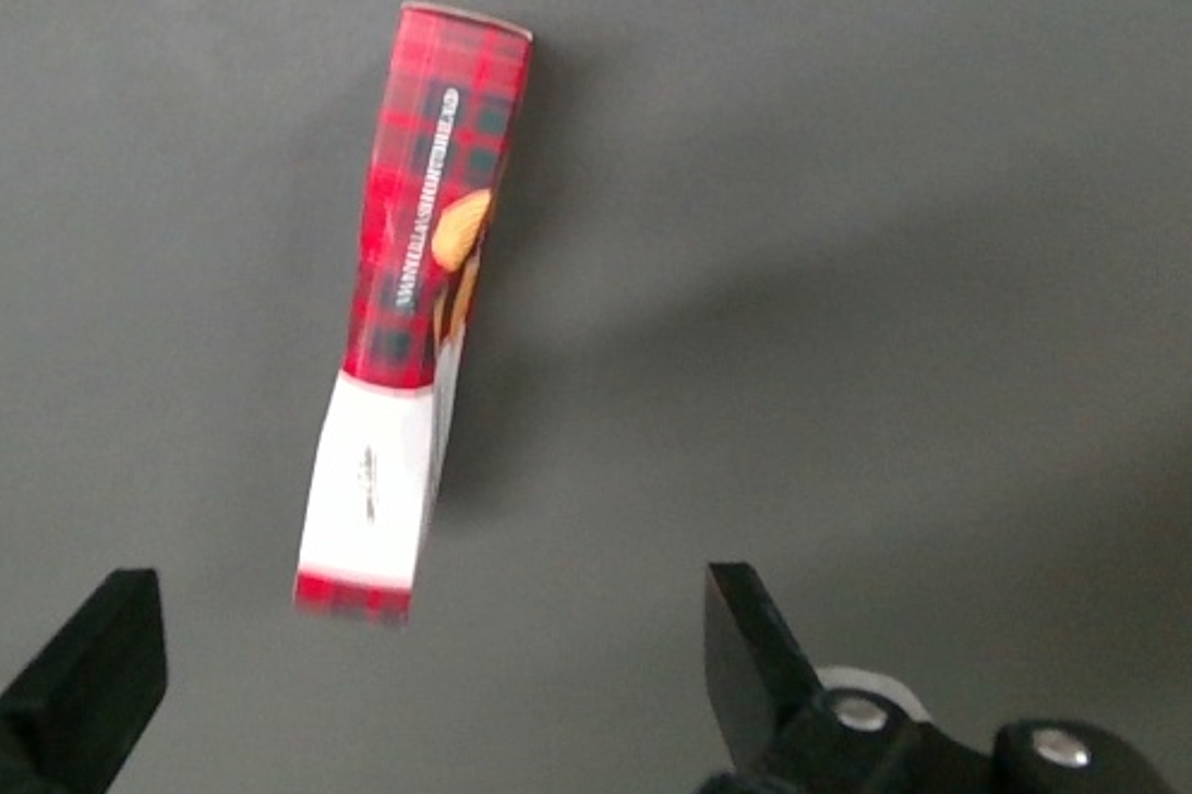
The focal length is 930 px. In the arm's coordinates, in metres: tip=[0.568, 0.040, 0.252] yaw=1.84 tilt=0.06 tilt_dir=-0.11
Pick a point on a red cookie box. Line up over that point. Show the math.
Red cookie box: pixel (416, 310)
Spot straight below the gripper: (468, 318)
Offset right in the image ≈ -0.015 m
Offset up in the image ≈ 0.012 m
Image right, in the arm's axes = (cos(yaw), sin(yaw)) = (cos(1.84), sin(1.84)) = (-0.266, 0.964)
Image up, in the arm's axes = (-sin(yaw), cos(yaw)) = (-0.964, -0.266)
Move = offset right · image right + offset up · image up = -0.015 · (-0.266, 0.964) + 0.012 · (-0.964, -0.266) = (-0.008, -0.018) m
Target = tip + move = (0.568, 0.040) + (-0.008, -0.018) = (0.560, 0.022) m
Distance to move = √((-0.008)² + (-0.018)²) = 0.01970 m
Lined up to begin with (within 0.02 m)? 0.01970 < 0.02, so yes
